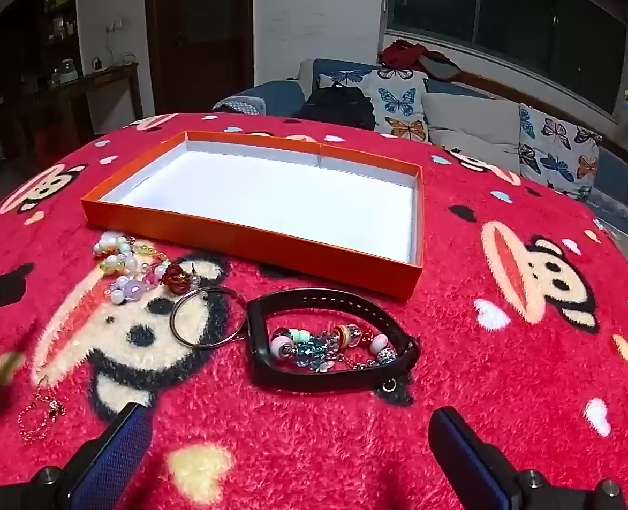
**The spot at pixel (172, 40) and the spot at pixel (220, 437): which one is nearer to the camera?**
spot at pixel (220, 437)

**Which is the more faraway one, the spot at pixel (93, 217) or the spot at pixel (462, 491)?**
spot at pixel (93, 217)

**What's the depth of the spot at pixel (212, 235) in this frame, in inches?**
8.1

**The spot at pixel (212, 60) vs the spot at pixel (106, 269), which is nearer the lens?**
spot at pixel (106, 269)

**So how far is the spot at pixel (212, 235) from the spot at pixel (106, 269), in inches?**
3.0

